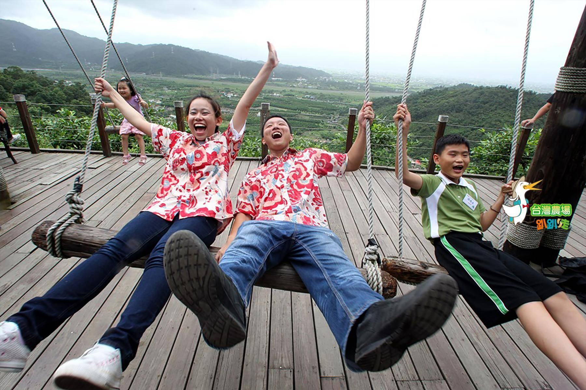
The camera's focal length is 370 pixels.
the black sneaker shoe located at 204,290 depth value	0.90 m
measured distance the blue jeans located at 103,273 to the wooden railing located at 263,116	3.03 m
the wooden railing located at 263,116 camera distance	4.01 m
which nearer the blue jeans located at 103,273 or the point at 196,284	the point at 196,284
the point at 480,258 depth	1.37 m
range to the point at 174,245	0.90 m
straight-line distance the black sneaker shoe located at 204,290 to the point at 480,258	1.01 m
